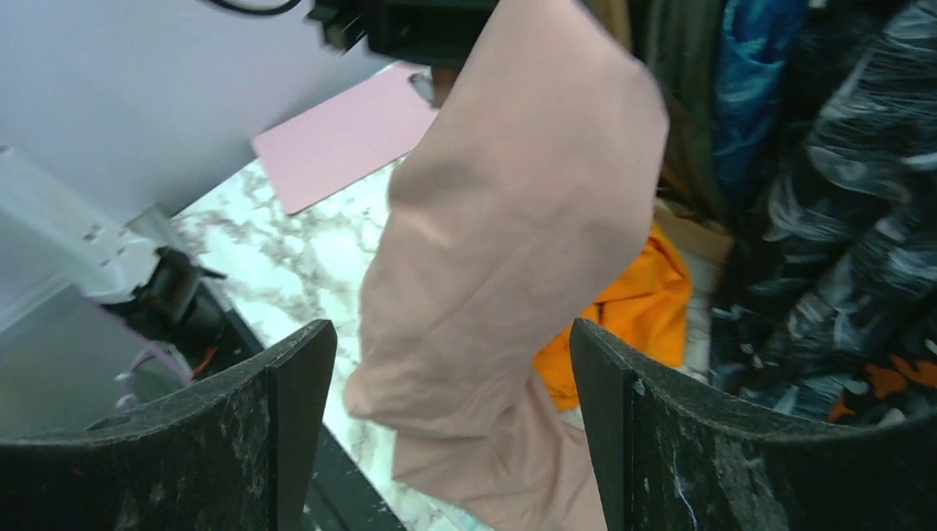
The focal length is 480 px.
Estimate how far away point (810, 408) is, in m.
0.393
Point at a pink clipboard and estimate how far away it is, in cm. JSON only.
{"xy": [359, 129], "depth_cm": 77.1}
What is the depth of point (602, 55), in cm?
18.1
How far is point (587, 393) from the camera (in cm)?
12.8
